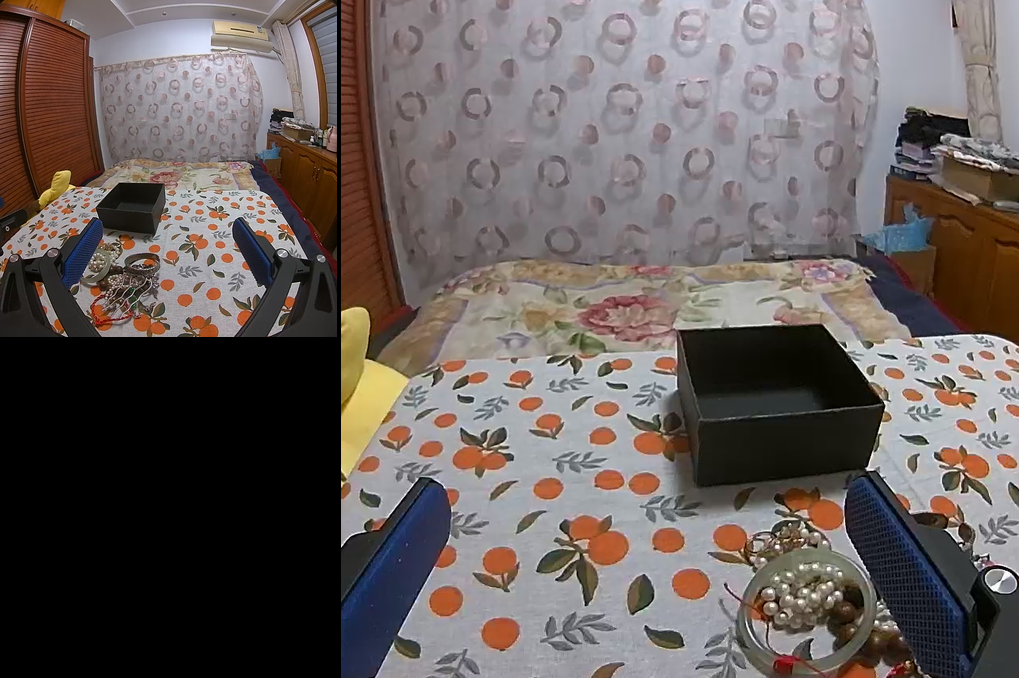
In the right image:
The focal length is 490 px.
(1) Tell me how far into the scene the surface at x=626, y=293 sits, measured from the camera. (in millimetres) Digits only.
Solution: 1407
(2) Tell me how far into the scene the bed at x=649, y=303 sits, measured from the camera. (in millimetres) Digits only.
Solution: 1337
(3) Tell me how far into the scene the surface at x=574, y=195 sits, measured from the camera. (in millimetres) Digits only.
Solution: 2097
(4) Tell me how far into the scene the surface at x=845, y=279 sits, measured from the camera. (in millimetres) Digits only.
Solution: 1482
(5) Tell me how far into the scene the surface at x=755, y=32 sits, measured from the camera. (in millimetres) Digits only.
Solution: 1868
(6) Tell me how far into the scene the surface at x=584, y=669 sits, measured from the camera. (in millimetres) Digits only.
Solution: 197
